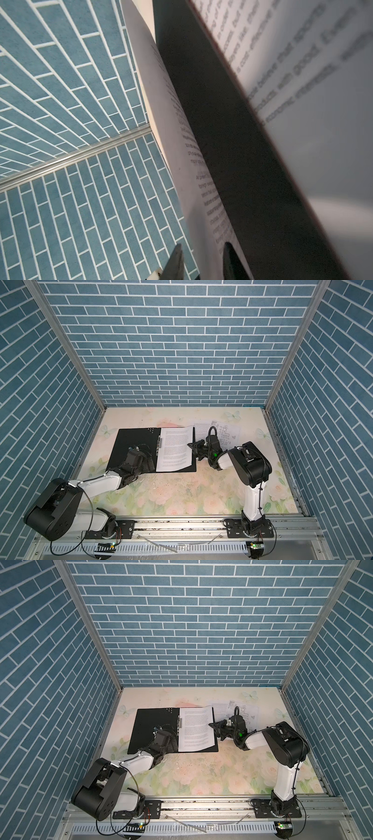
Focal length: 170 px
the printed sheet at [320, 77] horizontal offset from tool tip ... Right by 0.035m
